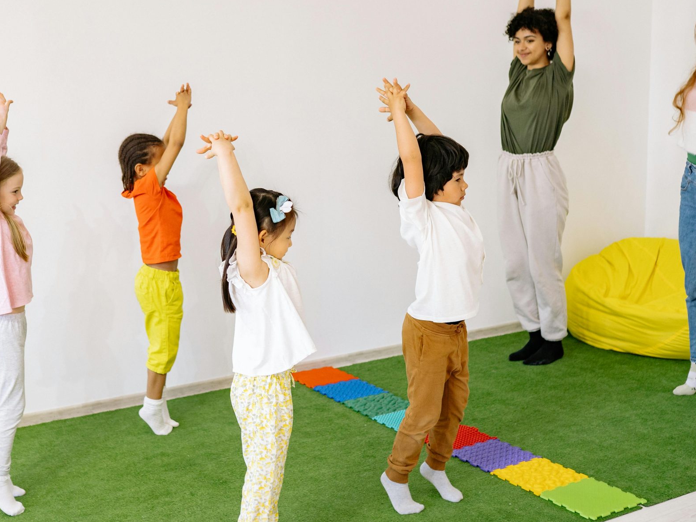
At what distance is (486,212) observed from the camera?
4.48m

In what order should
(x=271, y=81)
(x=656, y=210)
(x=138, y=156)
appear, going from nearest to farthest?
1. (x=138, y=156)
2. (x=271, y=81)
3. (x=656, y=210)

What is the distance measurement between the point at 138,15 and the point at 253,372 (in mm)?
2034

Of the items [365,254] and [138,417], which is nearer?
[138,417]

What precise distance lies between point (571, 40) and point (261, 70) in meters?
1.44

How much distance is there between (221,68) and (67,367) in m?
1.51

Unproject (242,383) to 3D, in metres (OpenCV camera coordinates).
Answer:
(-0.27, 0.31, 2.04)

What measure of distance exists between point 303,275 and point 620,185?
7.10ft

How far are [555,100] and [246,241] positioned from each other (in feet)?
7.64

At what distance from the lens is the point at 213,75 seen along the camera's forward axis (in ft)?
11.8

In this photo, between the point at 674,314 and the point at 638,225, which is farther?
the point at 638,225

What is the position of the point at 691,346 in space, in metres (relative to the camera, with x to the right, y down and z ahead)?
(1.42, 0.35, 3.46)

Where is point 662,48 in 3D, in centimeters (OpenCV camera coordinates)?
(186, -127, 488)

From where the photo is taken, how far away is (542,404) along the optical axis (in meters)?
3.44

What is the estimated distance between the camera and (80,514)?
2509mm

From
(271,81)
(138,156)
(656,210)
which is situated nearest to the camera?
(138,156)

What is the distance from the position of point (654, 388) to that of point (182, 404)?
2.06 metres

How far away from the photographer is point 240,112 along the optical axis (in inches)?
145

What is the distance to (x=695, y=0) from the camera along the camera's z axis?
15.1 feet

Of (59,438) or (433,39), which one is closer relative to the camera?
(59,438)

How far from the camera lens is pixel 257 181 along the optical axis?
3772mm

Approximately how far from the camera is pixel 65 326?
3367mm

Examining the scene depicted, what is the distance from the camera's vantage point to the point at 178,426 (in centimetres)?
325
